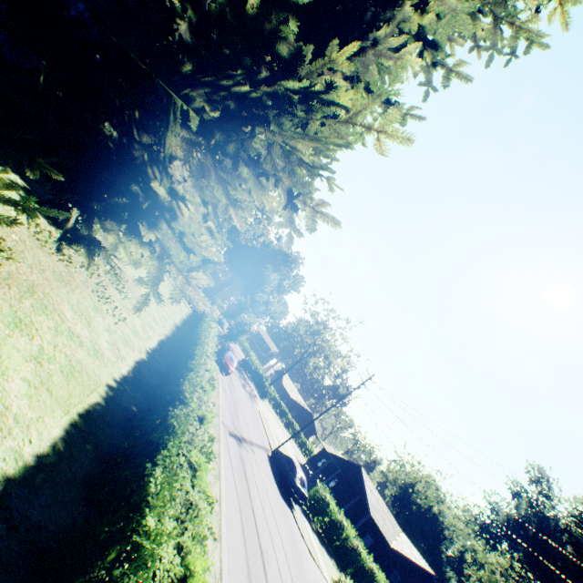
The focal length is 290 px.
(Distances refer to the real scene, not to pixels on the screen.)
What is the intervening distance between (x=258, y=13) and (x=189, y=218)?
3.07 meters

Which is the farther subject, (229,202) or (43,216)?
(43,216)

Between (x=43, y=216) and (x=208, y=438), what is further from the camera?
(x=43, y=216)

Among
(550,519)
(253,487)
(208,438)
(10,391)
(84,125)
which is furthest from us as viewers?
(550,519)

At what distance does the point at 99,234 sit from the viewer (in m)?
7.22

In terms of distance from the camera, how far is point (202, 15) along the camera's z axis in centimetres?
439

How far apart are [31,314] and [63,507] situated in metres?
4.15

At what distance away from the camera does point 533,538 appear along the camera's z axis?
1591 inches

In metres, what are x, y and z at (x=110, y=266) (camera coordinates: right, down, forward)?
(-8.71, -1.21, 14.04)

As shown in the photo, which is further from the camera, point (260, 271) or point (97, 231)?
point (260, 271)

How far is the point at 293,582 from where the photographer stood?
463 inches

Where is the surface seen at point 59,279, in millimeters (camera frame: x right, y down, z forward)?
(-6891, -366, 8664)

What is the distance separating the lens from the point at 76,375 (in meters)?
6.69

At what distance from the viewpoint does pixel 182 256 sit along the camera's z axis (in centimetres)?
588

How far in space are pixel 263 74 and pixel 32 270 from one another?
762 centimetres

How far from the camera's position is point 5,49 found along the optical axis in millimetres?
4984

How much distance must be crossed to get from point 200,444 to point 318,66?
23.6ft

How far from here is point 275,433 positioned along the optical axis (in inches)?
1487

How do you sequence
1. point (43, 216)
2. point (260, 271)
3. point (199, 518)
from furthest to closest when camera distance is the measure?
point (260, 271)
point (43, 216)
point (199, 518)

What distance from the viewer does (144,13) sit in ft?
13.9

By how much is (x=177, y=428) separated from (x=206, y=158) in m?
5.33

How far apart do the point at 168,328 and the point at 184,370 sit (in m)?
8.14

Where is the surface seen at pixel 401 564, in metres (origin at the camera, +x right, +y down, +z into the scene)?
(11.47, 28.50, 30.45)
